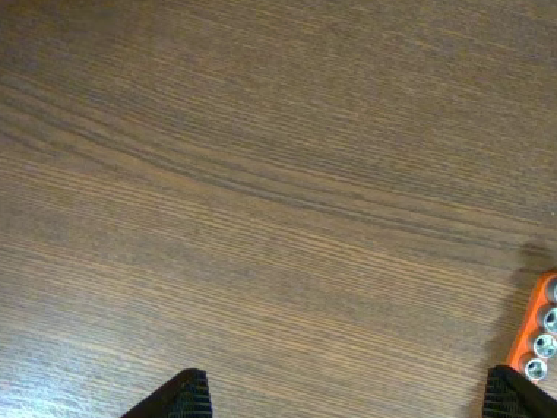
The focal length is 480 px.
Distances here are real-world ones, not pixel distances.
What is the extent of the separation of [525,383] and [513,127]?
21.6 cm

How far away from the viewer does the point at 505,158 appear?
25.6cm

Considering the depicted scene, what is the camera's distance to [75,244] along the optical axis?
0.956ft

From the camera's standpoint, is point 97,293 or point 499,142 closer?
point 499,142

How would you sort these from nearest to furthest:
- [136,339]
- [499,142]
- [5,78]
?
[499,142] → [136,339] → [5,78]

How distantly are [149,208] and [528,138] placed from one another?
0.724 ft

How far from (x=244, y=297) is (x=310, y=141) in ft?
0.317

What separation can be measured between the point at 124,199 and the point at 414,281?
6.77 inches

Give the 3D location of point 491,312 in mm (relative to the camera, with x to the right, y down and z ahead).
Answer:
(120, 58, 252)

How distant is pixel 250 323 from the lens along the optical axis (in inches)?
10.75

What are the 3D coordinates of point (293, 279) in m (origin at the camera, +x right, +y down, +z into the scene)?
(0.009, 0.040, 0.271)

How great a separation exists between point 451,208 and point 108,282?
200 mm

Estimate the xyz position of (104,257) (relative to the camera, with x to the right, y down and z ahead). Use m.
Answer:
(-0.098, 0.028, 0.288)

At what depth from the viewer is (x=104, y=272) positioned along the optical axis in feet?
0.944

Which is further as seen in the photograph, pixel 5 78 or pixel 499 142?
pixel 5 78

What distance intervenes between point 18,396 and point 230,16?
0.250 metres

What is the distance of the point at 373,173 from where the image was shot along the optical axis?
267 mm

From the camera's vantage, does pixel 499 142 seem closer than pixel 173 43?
Yes

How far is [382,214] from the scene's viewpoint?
265 mm

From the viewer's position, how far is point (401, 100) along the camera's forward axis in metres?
0.267

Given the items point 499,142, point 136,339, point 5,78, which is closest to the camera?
point 499,142

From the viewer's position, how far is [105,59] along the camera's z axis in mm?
295

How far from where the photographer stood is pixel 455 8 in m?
0.265
